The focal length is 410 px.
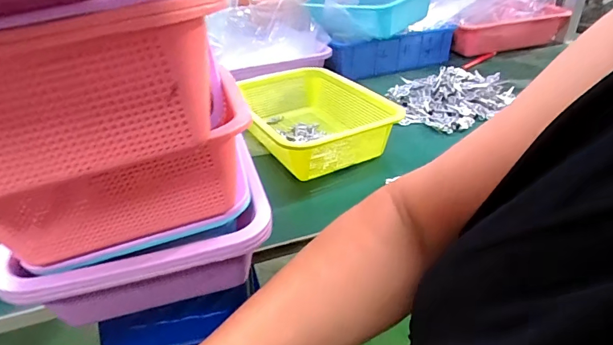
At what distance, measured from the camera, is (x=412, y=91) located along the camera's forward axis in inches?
30.04

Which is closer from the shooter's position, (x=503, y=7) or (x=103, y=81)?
(x=103, y=81)

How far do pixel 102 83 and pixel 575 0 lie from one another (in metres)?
1.30

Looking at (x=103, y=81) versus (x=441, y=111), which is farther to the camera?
(x=441, y=111)

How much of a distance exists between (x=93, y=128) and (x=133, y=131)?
19 mm

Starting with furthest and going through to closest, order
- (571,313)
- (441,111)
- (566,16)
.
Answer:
(566,16) > (441,111) > (571,313)

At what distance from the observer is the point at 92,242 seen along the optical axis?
0.32m

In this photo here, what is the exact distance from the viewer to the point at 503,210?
8.86 inches

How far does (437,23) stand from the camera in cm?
94.5

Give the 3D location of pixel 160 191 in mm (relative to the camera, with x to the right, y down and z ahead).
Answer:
(-107, 14, 303)

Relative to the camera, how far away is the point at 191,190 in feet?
1.02

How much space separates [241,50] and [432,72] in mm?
452

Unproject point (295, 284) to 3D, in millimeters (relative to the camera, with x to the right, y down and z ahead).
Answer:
(-7, 76, 279)

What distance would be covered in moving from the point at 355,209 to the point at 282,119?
1.411 feet

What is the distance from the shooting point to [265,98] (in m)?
0.74

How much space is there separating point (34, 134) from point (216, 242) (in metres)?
0.16

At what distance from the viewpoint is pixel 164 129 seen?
0.760 ft

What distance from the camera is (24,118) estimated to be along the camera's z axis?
8.11 inches

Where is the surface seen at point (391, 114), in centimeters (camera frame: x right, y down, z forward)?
(12.3, -8.4, 59.3)

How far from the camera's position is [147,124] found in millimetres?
227

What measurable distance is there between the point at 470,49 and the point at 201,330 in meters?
0.86

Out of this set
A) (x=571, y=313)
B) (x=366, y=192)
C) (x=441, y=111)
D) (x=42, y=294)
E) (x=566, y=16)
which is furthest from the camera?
(x=566, y=16)

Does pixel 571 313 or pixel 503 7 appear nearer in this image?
pixel 571 313
